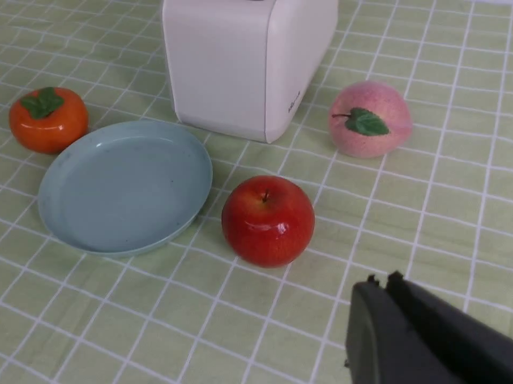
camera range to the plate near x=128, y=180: 54 cm
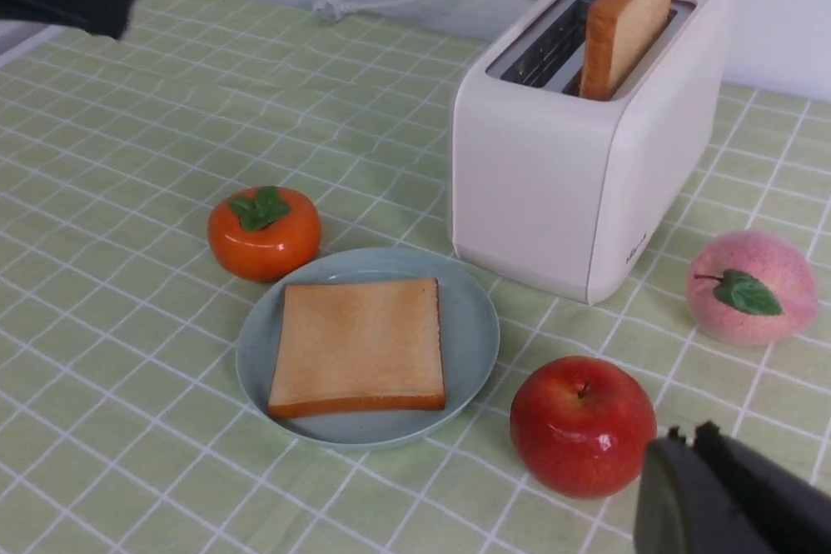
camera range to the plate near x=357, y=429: 50 cm
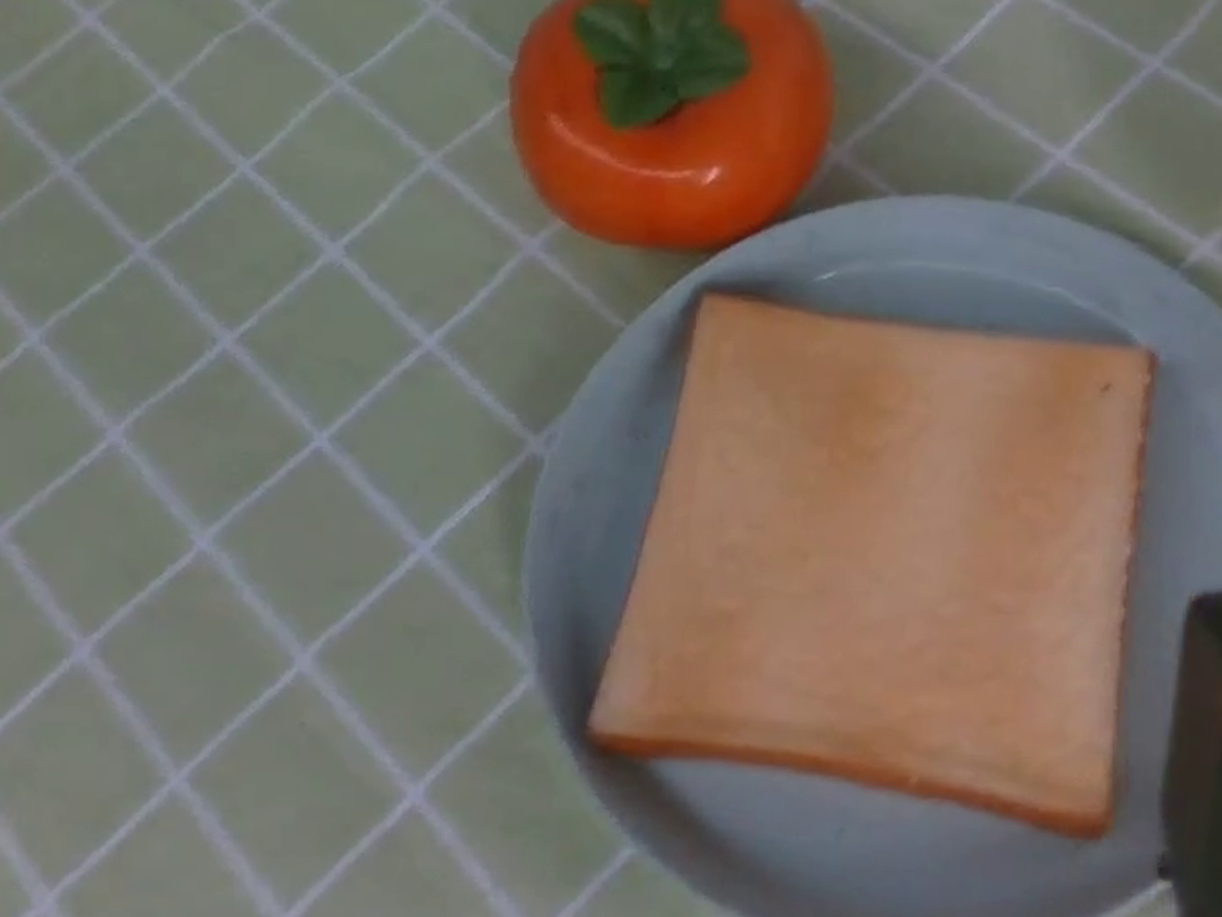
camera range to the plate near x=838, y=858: 37 cm
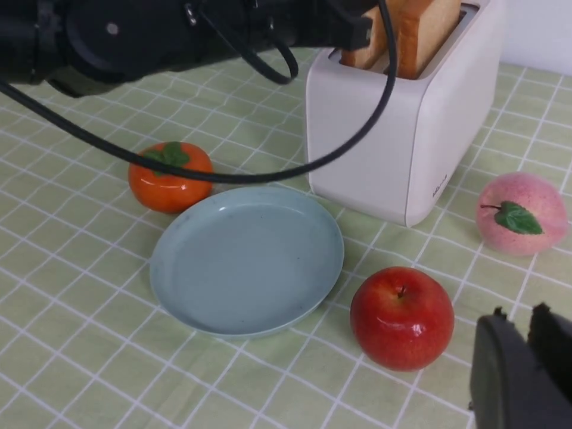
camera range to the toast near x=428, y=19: 43 cm
